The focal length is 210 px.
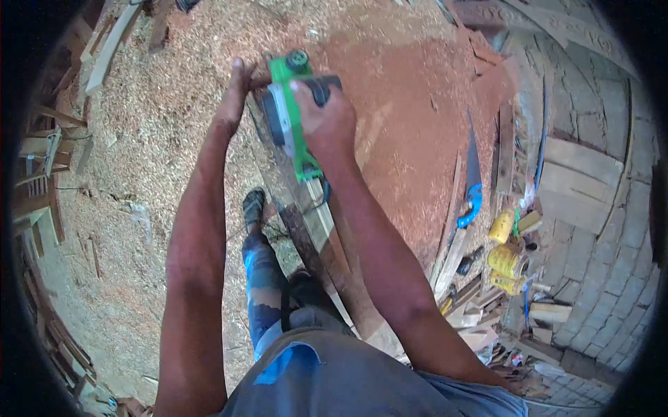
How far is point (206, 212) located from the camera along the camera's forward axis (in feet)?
0.848

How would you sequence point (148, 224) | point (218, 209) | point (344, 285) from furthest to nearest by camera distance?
point (148, 224) → point (344, 285) → point (218, 209)

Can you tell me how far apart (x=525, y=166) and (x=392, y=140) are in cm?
69.1

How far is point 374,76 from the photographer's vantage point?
0.455 m

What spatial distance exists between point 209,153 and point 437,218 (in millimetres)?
662

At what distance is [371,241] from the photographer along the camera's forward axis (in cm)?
29.9

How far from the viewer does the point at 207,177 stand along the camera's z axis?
10.50 inches

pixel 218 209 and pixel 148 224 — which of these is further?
pixel 148 224

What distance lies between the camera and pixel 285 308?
21.55 inches

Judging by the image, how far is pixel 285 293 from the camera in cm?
59.4

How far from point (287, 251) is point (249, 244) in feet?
1.429

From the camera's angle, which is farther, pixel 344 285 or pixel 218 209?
pixel 344 285

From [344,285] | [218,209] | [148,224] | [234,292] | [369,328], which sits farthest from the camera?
[234,292]

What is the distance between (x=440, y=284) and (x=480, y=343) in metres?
1.177

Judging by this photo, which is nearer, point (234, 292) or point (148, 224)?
point (148, 224)

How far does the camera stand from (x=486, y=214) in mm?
721

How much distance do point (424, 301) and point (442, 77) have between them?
60.6 cm

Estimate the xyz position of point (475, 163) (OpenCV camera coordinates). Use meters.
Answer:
(0.468, -0.173, 0.618)

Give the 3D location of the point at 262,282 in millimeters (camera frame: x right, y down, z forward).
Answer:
(-243, 215, 607)

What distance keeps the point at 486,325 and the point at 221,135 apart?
1.797 meters

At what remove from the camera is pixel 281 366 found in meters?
0.210

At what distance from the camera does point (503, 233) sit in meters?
0.712

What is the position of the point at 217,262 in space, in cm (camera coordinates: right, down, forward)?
(-17.2, 6.8, 25.7)
